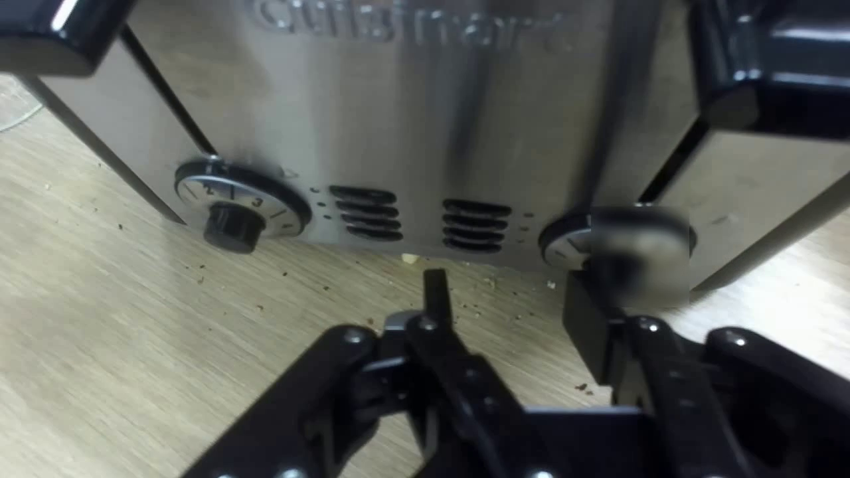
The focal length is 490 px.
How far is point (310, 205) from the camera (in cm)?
18.2
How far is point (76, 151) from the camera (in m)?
0.26
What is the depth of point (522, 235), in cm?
17.7
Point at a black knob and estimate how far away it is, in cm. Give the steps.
Pixel: (234, 223)
Edges: (207, 221), (259, 235)
Apparent size = sqrt((259 - 207)^2 + (235 - 221)^2) = 54 px
True size: about 1.9 cm
Depth = focal length * true size / apparent size = 490 * 1.9 / 54 = 17.2 cm
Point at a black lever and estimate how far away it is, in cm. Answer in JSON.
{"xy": [57, 32], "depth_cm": 9.0}
